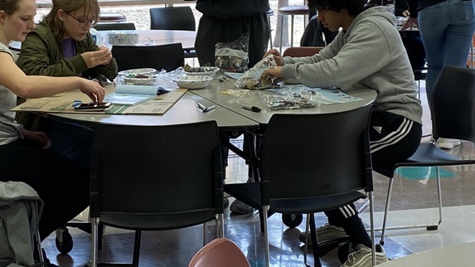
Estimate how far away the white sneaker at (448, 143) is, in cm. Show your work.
Opposite edges: (437, 142), (460, 145)
Physical size across the line of sight ≈ 15.9 cm
Size in pixels = √((460 - 437)² + (145 - 142)²) = 23 px
Focal length ≈ 890 px
Distance from the camera = focal length × physical size / size in pixels = 890 × 15.9 / 23 = 615.3 cm
